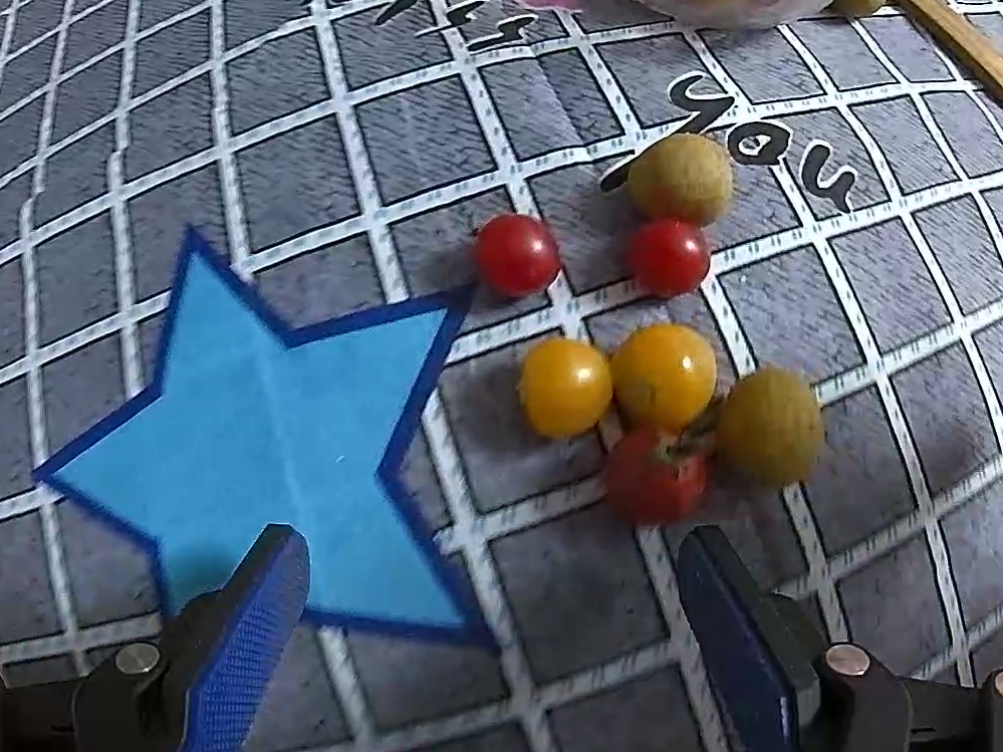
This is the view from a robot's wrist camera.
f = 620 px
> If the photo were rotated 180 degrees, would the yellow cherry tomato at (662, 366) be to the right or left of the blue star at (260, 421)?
Left
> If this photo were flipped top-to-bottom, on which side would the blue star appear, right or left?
Left
